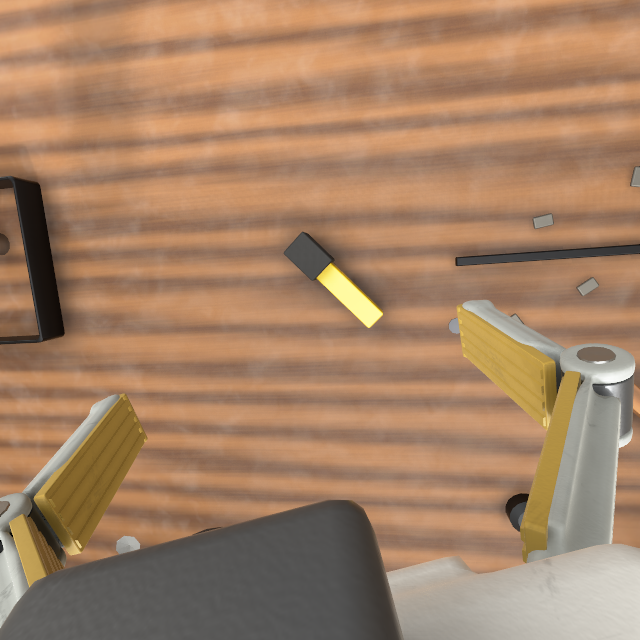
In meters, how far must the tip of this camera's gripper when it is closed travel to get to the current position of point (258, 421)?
0.407

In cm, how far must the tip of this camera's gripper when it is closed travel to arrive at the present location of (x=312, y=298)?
34.7

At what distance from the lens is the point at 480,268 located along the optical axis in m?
0.480

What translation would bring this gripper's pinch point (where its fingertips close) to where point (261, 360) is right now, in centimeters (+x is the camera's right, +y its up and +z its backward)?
(-7.0, -3.3, -36.7)

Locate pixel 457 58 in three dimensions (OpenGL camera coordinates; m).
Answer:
(0.157, 0.299, -0.449)

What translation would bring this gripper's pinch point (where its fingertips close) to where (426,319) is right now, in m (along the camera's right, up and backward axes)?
(0.145, 0.024, -0.328)

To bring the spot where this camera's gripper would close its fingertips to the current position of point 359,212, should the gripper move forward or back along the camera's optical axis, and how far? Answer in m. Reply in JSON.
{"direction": "forward", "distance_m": 0.319}

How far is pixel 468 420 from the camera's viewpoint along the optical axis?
51.1 centimetres

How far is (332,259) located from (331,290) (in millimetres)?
38

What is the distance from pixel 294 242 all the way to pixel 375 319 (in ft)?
0.445

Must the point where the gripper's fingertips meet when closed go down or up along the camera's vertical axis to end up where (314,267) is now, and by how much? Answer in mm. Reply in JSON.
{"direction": "up", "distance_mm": 86}

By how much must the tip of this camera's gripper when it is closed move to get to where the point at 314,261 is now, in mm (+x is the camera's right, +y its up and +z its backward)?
(3, 93, -300)

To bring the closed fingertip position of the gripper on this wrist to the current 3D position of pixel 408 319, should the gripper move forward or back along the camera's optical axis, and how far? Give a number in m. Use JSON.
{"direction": "forward", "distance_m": 0.331}

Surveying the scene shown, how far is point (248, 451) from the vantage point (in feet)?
1.841

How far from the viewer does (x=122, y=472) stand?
150mm

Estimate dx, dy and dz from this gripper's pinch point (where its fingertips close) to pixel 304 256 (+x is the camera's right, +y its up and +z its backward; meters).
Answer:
(-0.009, 0.099, -0.301)

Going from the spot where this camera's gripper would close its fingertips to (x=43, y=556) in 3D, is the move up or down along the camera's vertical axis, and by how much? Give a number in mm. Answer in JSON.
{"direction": "down", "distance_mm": 33}

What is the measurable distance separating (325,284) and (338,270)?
0.077ft

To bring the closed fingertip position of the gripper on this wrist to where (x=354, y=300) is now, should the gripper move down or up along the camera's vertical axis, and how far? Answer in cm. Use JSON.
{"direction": "up", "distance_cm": 4.7}

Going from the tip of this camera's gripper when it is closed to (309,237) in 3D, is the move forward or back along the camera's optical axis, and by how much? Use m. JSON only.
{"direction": "forward", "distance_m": 0.298}
